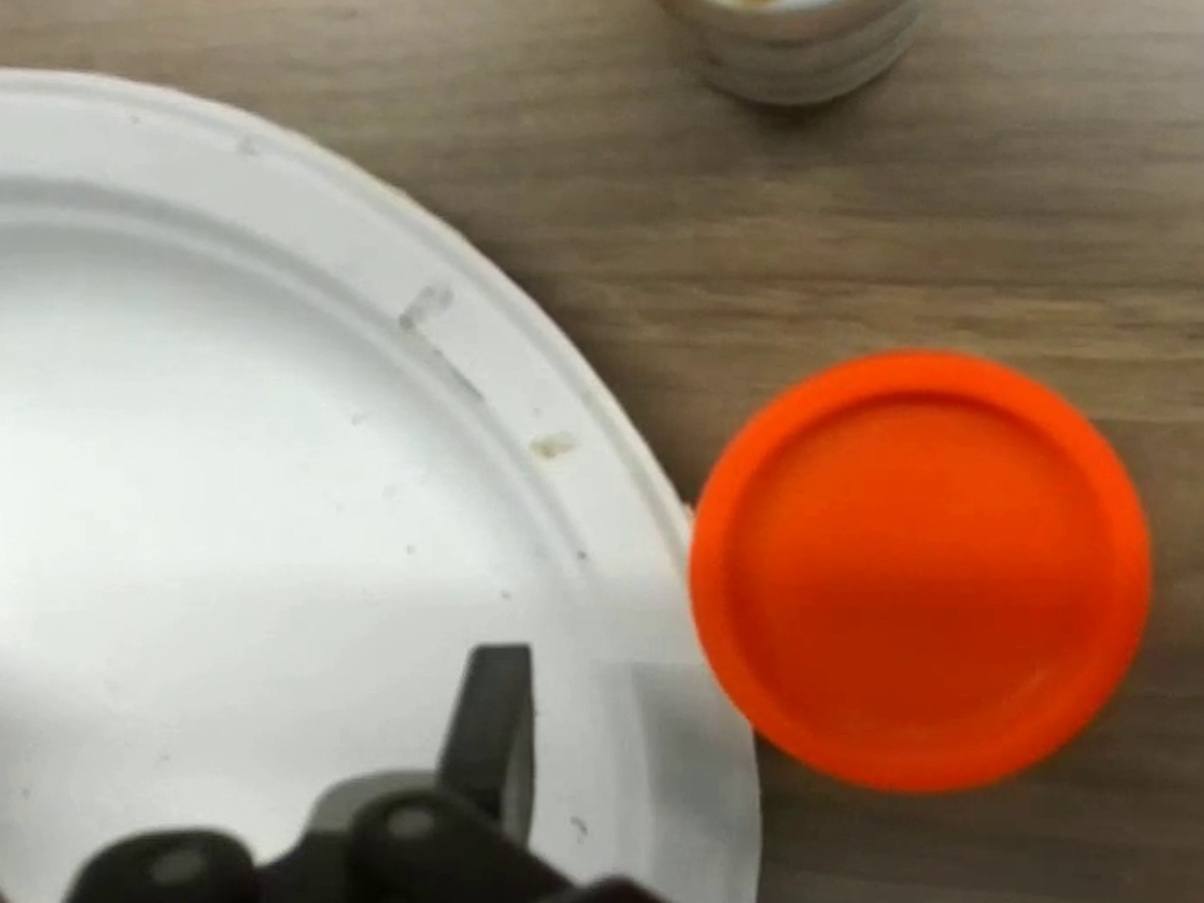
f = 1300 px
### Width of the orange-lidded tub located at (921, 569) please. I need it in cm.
5.1 centimeters

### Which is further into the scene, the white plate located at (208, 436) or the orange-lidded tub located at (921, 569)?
the white plate

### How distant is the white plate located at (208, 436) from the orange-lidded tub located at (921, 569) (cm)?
11.9 centimeters

